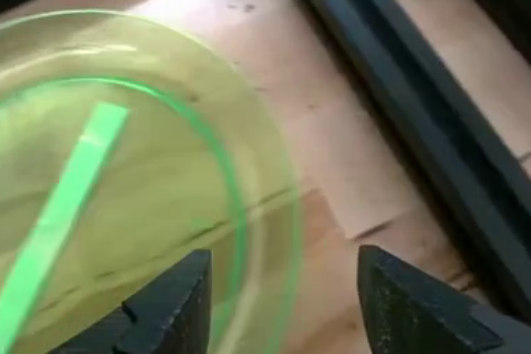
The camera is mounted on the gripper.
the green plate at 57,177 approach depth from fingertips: 2.0 inches
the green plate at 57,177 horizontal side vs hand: left
